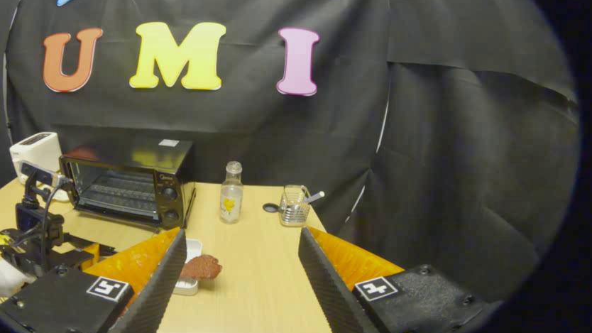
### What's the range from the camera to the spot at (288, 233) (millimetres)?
607 mm

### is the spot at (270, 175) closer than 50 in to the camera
yes

